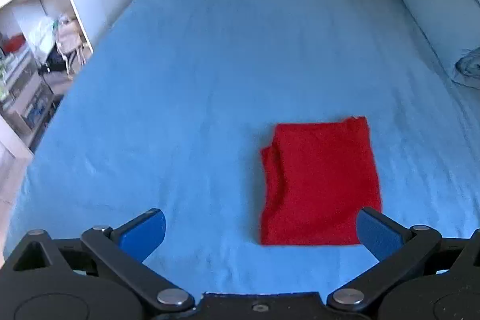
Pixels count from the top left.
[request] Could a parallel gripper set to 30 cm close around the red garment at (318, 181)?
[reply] Yes
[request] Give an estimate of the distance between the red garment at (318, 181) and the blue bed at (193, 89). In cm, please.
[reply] 39.8 cm
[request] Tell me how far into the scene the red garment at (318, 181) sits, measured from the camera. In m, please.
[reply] 0.568 m
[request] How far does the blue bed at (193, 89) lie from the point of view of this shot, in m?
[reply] 0.741 m
